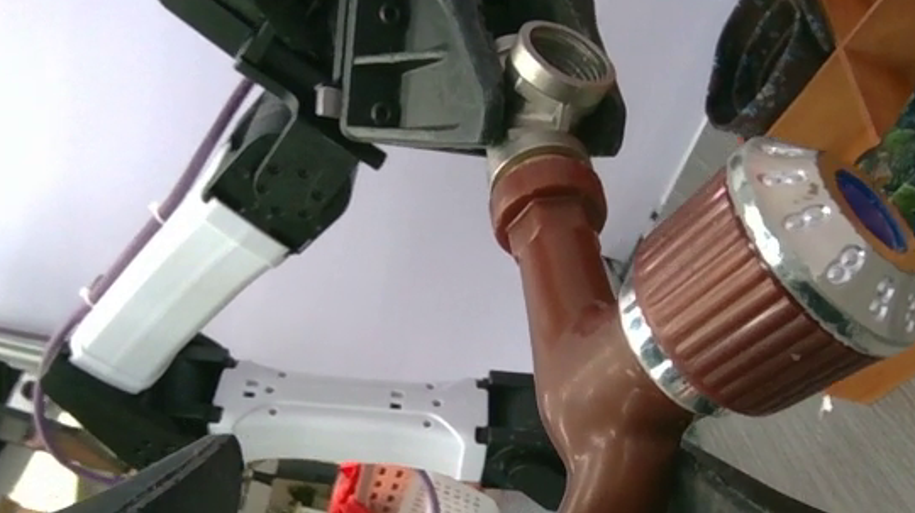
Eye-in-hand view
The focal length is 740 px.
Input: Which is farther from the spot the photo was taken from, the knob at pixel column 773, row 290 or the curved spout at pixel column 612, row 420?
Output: the curved spout
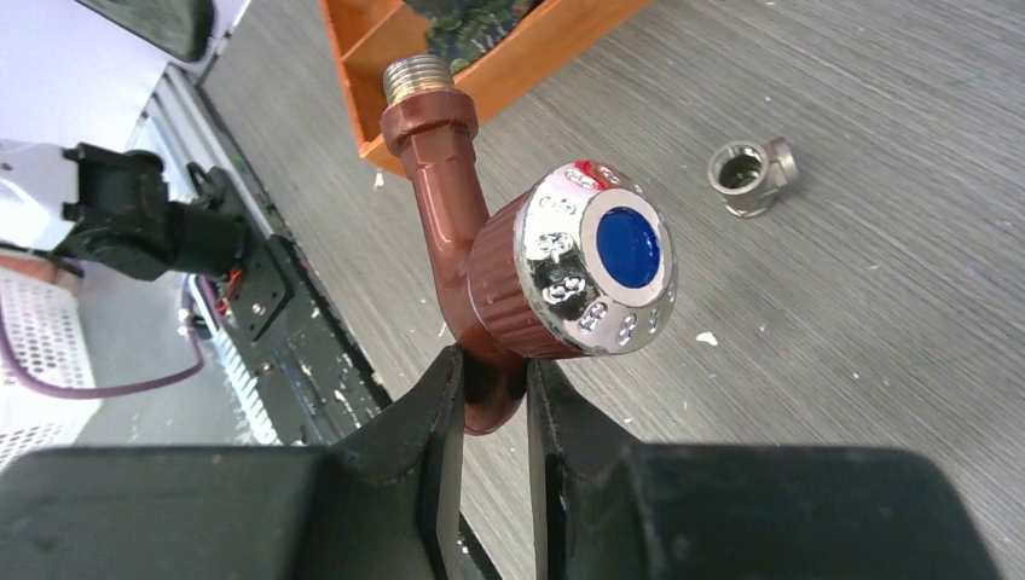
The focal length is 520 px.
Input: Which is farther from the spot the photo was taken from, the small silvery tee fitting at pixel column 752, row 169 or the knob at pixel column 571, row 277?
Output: the small silvery tee fitting
